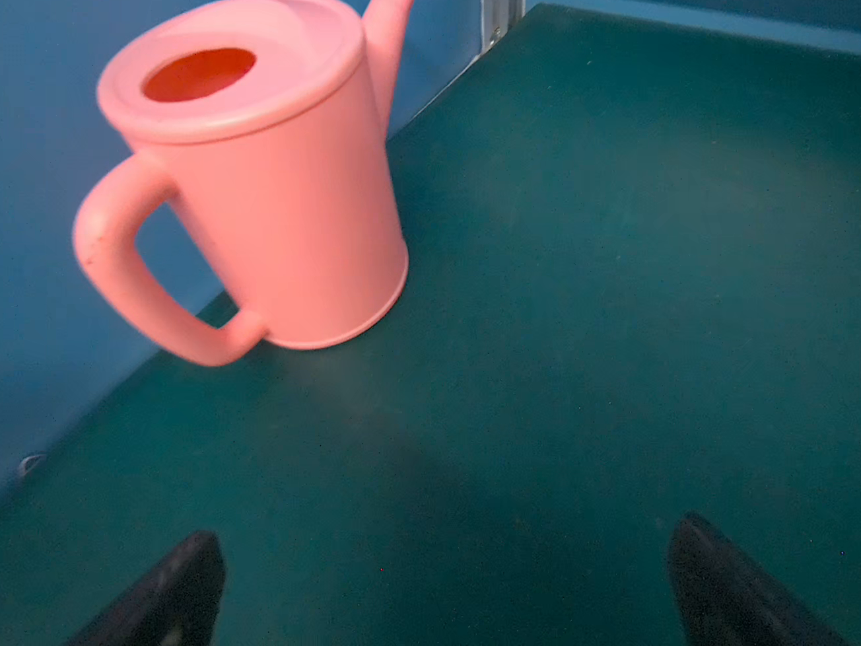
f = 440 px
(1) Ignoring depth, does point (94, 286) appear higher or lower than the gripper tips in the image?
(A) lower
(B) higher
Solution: B
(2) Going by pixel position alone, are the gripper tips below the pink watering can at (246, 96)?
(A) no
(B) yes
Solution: B
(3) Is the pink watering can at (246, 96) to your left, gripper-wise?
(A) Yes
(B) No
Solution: A
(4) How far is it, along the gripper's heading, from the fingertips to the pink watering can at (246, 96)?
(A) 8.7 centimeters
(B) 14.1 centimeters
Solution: A
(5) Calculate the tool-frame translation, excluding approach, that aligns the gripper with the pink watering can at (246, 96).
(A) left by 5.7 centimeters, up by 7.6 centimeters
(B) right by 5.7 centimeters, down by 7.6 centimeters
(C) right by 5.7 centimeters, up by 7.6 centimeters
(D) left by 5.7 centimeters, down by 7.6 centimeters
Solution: A
